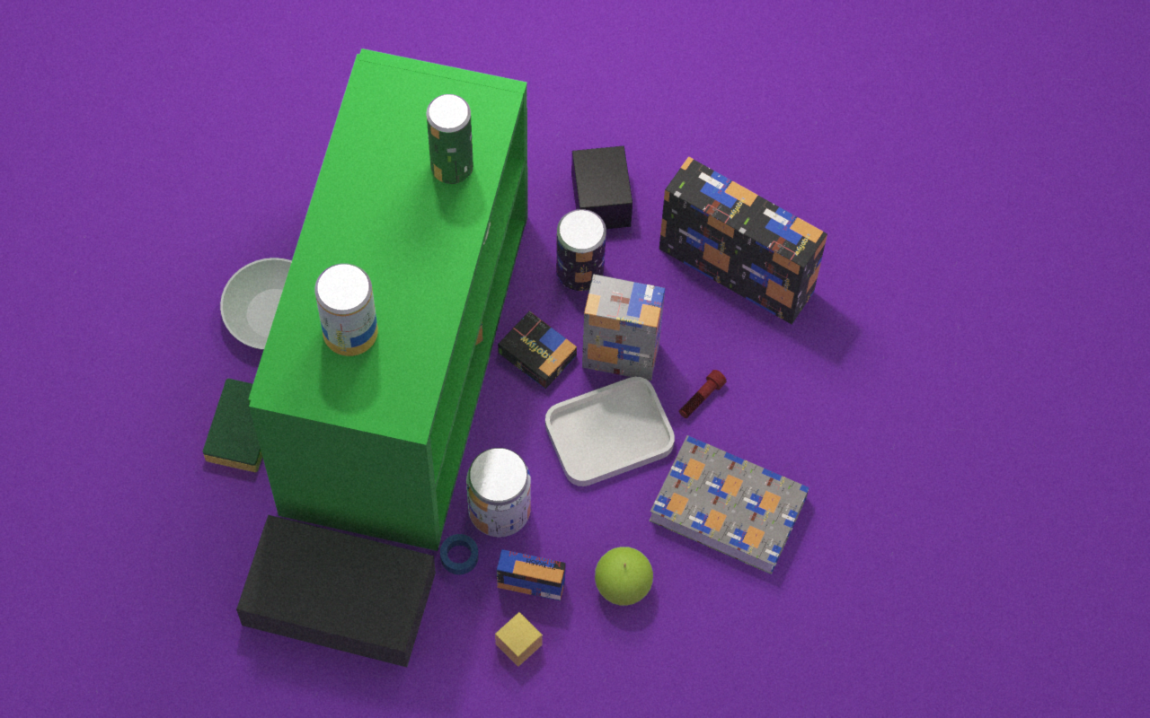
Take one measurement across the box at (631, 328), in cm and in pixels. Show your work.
True size ≈ 9.9 cm
Endpoints: (584, 320), (659, 334)
Size in the image = √((659 - 584)² + (334 - 320)²) = 76 px
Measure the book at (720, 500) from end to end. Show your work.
True size ≈ 17.6 cm
Endpoints: (667, 477), (790, 531)
Size in the image = √((790 - 667)² + (531 - 477)²) = 134 px
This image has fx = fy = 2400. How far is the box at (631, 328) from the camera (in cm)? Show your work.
Distance = focal length · true size / size in the image = 2400 · 9.9 / 76 = 312.6 cm
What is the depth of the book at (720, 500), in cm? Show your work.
Distance = focal length · true size / size in the image = 2400 · 17.6 / 134 = 315.2 cm
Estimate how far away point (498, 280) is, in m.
3.299
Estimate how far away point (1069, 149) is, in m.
3.419
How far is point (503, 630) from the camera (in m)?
3.058
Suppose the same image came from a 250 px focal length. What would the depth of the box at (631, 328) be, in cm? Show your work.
Distance = focal length · true size / size in the image = 250 · 9.9 / 76 = 32.6 cm
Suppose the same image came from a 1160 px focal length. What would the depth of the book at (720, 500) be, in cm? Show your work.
Distance = focal length · true size / size in the image = 1160 · 17.6 / 134 = 152.4 cm
